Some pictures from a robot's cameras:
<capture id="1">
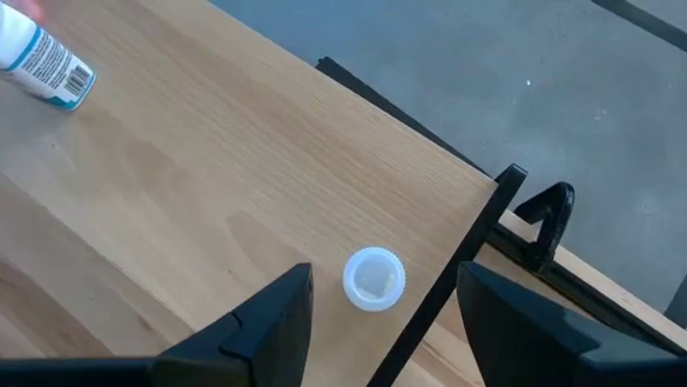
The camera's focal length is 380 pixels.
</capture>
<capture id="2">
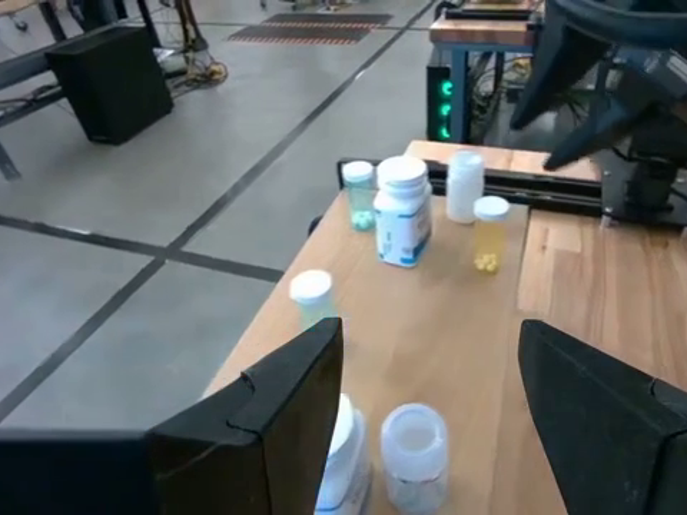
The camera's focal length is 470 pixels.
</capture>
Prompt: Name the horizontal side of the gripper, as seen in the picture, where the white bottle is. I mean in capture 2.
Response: right

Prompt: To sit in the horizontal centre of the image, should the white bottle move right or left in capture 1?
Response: right

